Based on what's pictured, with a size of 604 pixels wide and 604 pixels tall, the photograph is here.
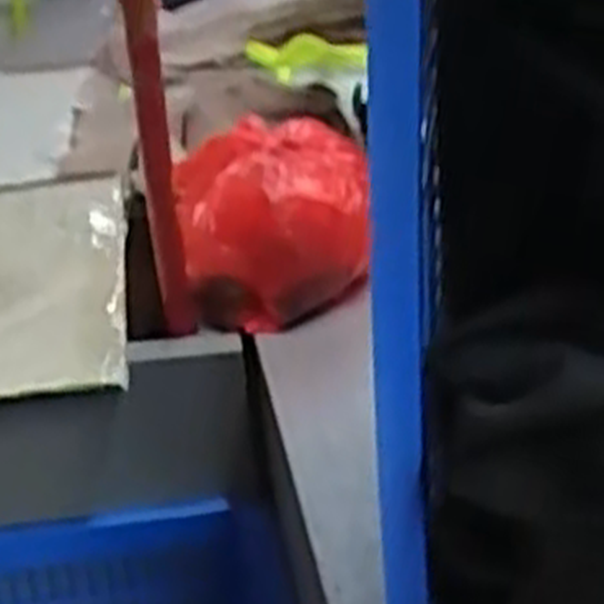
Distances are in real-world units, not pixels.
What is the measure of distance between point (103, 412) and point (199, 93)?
46.3 cm

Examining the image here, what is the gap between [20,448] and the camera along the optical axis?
3.077ft

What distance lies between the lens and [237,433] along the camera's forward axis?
930 millimetres

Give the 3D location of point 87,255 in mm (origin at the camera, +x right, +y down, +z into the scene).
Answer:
(-187, -40, 1061)

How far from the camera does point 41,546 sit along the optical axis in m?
0.95

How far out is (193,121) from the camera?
4.208 ft

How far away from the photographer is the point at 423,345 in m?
0.46

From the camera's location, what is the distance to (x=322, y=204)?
3.012 feet

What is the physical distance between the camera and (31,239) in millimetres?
1106

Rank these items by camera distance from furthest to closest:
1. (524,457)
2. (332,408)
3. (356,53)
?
(356,53) > (332,408) > (524,457)

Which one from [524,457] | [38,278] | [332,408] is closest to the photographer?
[524,457]

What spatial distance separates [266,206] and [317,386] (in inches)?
6.67

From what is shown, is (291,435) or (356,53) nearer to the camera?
(291,435)

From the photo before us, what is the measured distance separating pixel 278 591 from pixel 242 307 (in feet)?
0.78

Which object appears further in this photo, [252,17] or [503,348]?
[252,17]

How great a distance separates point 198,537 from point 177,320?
18.1 cm

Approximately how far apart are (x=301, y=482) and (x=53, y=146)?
70.3 centimetres

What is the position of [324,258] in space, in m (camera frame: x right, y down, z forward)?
(0.016, -0.032, 0.920)

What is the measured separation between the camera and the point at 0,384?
2.842 feet

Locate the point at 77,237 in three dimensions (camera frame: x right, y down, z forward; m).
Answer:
(-0.201, -0.057, 1.092)

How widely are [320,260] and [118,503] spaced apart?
0.25 m

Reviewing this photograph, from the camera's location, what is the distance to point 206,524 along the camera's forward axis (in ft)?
3.19

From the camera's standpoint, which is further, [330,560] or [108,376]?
[108,376]
